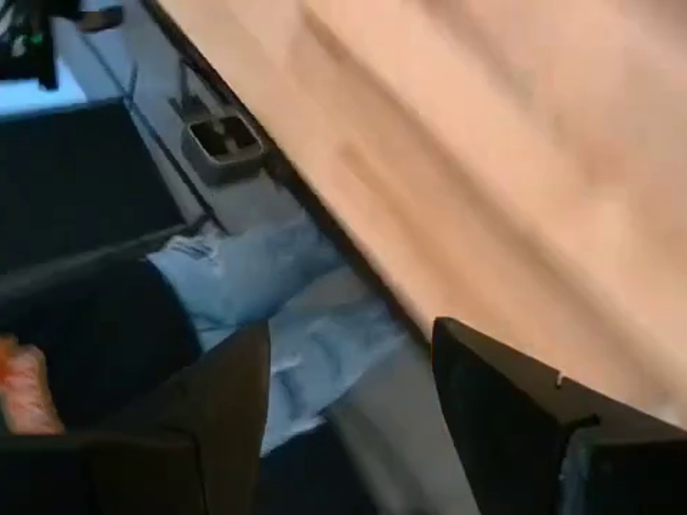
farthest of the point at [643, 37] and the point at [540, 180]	The point at [540, 180].
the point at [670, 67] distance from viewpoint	6.6 inches.
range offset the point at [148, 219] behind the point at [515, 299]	69.3 inches.
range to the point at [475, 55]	8.5 inches.
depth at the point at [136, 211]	79.0 inches.
